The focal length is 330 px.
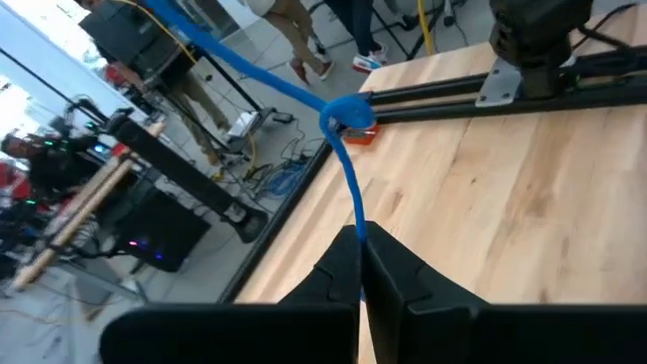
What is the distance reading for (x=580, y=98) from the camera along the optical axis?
372 millimetres

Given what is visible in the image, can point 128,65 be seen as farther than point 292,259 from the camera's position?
Yes

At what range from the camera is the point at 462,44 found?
6.589 ft

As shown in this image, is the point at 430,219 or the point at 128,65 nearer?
the point at 430,219

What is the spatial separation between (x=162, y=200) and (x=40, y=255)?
2.433ft

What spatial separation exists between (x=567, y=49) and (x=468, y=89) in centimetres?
15.4

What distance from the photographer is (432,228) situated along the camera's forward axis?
40.6 cm

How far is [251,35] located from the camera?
191.21 inches

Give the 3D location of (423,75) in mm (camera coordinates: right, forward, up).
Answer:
(185, 623, 209)

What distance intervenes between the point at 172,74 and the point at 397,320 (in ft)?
9.32

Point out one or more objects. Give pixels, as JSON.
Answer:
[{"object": "cord", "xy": [353, 192]}]

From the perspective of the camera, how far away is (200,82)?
9.302ft

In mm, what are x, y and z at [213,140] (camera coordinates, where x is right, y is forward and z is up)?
(-1030, 2999, 412)

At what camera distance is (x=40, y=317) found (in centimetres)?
349.2

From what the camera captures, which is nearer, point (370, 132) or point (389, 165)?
point (389, 165)

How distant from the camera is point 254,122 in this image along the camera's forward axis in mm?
2957

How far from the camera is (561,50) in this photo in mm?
360

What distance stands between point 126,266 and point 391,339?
11.492 feet
